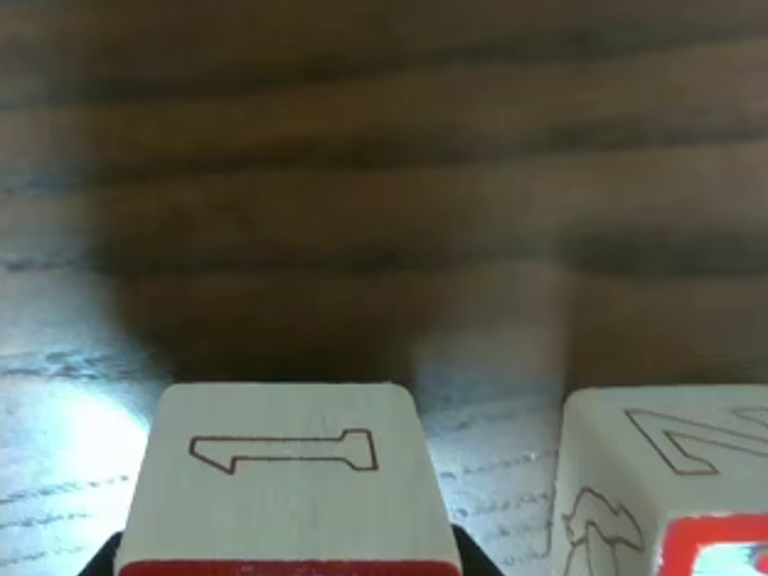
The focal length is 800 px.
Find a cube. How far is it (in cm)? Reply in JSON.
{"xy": [286, 564], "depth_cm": 6.7}
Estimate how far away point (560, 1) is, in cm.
9.5
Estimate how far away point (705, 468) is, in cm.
9.0
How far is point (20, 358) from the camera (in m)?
0.11
